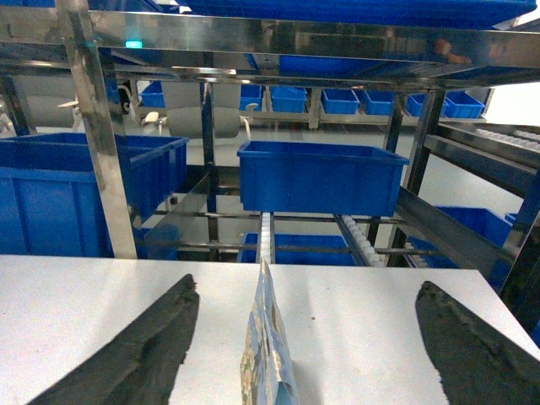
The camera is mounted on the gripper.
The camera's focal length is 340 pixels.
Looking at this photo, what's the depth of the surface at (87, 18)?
Its depth is about 14.8 inches.
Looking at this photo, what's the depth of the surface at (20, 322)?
Its depth is about 16.9 inches.
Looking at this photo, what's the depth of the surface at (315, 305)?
Its depth is about 18.5 inches.
